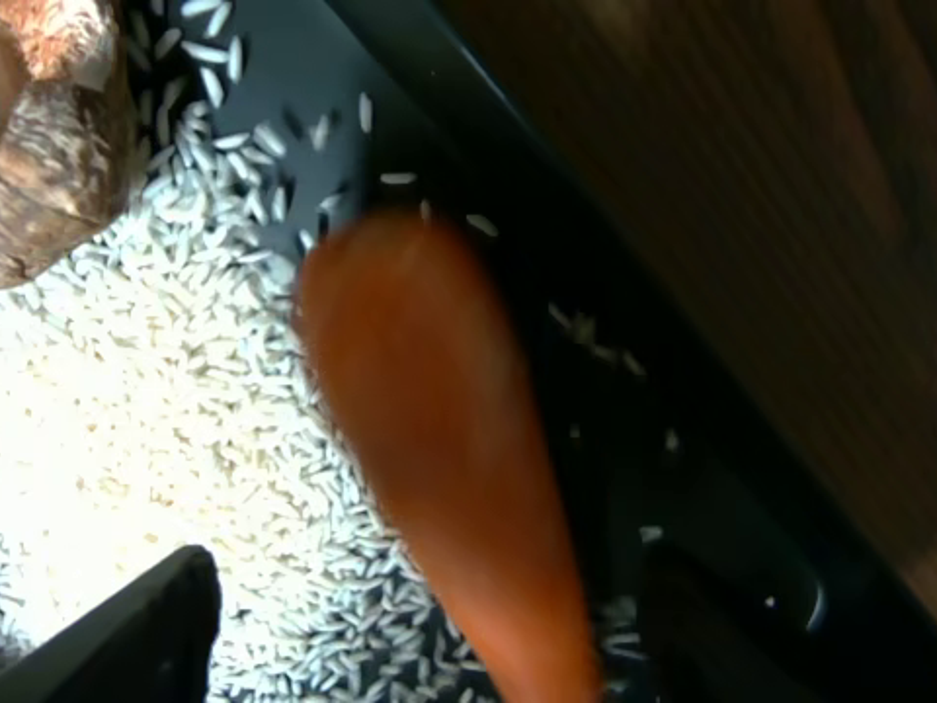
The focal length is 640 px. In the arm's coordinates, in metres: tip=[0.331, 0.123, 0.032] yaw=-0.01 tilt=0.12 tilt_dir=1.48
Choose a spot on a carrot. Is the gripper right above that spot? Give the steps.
Carrot: at (405, 329)
Where the gripper would land: (422, 450)
Offset right in the picture ≈ -0.003 m
Offset up in the picture ≈ 0.036 m
Picture right, in the arm's axes = (cos(yaw), sin(yaw)) = (cos(-0.01), sin(-0.01)) = (1.000, -0.010)
Picture up, in the arm's axes = (-sin(yaw), cos(yaw)) = (0.010, 1.000)
Move = offset right × picture right + offset up × picture up = -0.003 × (1.000, -0.010) + 0.036 × (0.010, 1.000) = (-0.003, 0.036) m
New position = tip + move = (0.331, 0.123) + (-0.003, 0.036) = (0.328, 0.159) m
Length of the move = √((-0.003)² + 0.036²) = 0.036 m
Lined up (within 0.02 m)? 0.036 ≥ 0.02, so no
